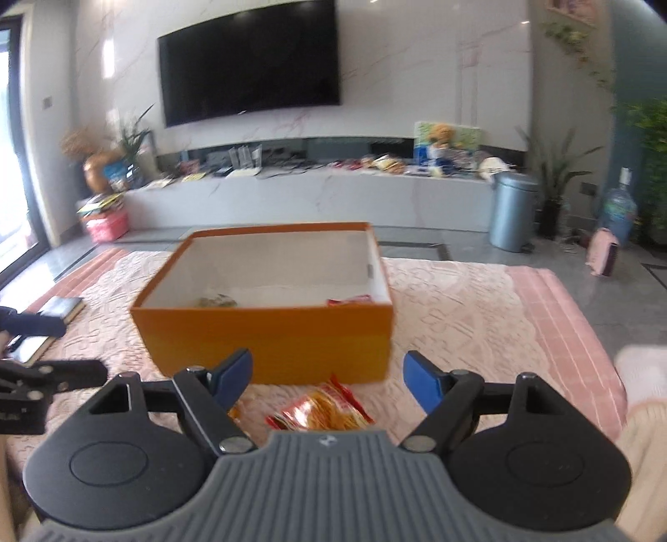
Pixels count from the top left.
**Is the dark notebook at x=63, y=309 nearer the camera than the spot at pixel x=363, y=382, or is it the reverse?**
The spot at pixel x=363, y=382.

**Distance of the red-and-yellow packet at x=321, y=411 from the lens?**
Approximately 0.265 metres.

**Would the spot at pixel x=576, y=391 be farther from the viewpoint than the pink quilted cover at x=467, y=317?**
Nope.

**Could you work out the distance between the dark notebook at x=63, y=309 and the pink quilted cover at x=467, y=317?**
Approximately 0.753 metres.

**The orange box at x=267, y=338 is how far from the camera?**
Approximately 0.308 metres.

